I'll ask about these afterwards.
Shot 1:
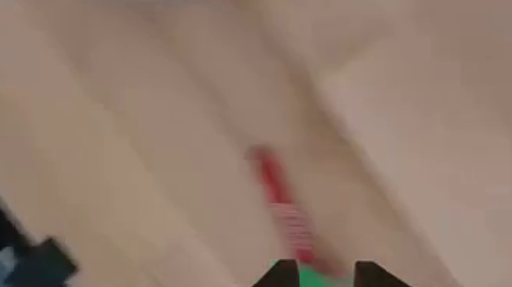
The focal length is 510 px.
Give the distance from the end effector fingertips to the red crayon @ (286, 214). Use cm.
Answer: 11 cm
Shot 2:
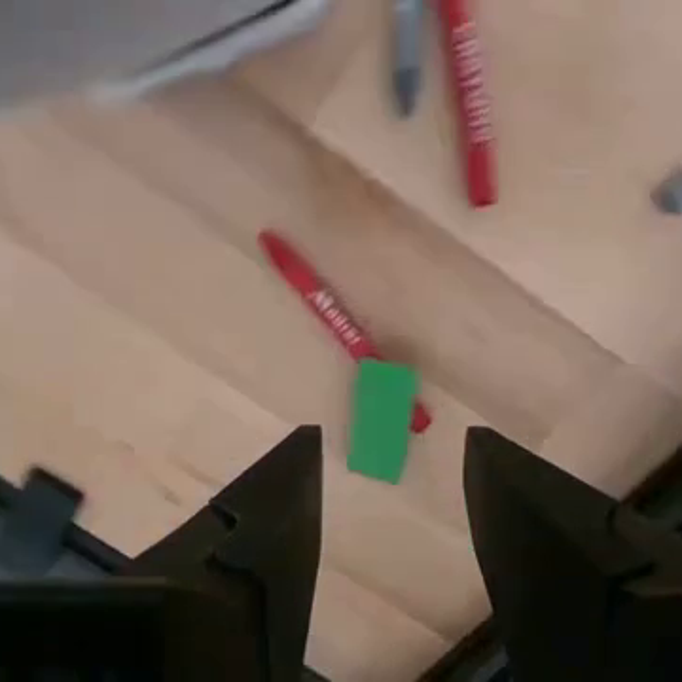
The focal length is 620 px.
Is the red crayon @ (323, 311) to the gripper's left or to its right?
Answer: left
